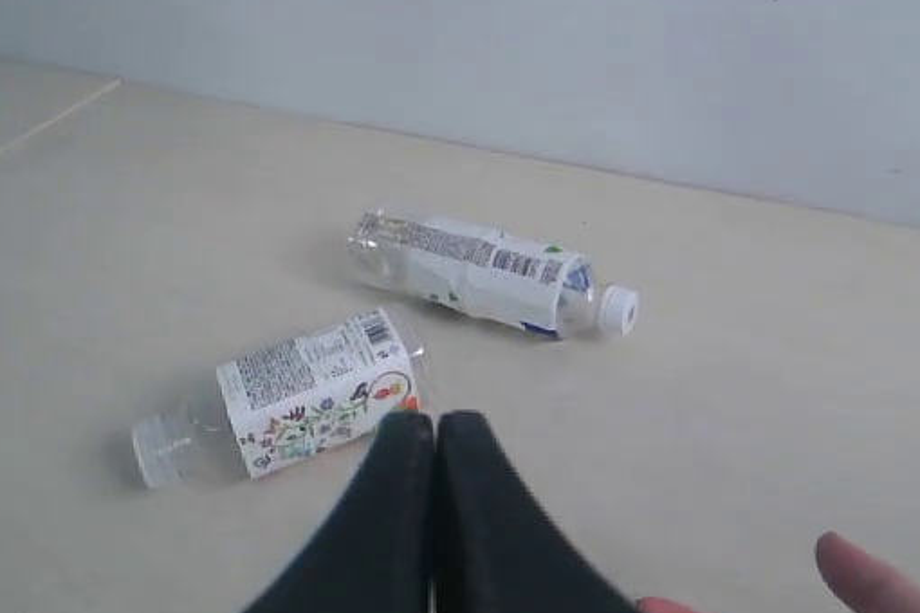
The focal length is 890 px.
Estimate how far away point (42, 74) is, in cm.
112.6
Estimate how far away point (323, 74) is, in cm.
88.8
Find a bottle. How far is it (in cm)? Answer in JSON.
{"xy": [298, 399], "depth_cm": 52.4}
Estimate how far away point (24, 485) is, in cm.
57.2
